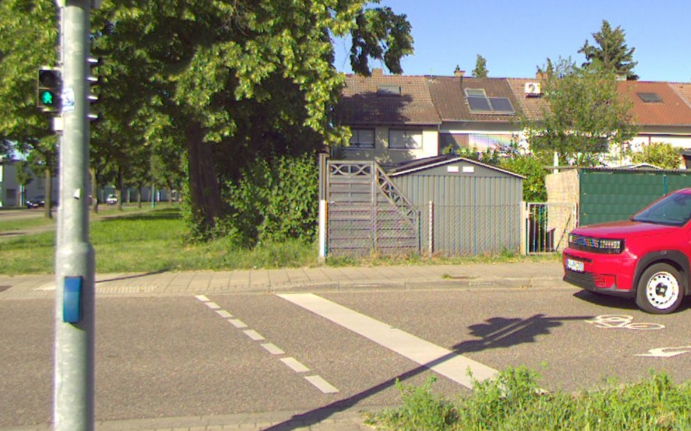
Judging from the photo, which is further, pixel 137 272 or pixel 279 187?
pixel 279 187

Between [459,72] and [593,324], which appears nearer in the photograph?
[593,324]

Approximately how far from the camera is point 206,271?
461 inches

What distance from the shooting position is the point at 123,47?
44.1 feet

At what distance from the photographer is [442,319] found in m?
7.94

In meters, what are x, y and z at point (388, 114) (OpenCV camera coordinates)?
(2.16, -4.76, 36.07)

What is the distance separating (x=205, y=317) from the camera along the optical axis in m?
8.05

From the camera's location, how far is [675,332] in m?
7.20

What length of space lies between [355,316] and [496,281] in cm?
353

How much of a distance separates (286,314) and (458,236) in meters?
6.55

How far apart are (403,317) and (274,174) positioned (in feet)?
23.3

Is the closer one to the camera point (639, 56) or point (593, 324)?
point (593, 324)

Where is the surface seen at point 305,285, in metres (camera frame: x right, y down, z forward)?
(-0.53, 0.93, 10.46)

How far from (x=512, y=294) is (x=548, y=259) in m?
3.13

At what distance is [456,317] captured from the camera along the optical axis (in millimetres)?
8008

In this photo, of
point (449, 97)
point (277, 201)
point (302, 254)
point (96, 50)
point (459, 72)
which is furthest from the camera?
point (459, 72)

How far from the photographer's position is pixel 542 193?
1673 centimetres

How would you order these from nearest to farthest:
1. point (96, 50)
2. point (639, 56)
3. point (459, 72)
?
1. point (96, 50)
2. point (459, 72)
3. point (639, 56)

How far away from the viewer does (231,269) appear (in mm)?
11877

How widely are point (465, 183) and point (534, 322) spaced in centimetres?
675

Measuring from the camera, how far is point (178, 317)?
315 inches

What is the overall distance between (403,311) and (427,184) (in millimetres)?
5892

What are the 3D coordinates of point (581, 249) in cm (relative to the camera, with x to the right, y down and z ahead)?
(314, 44, 960)
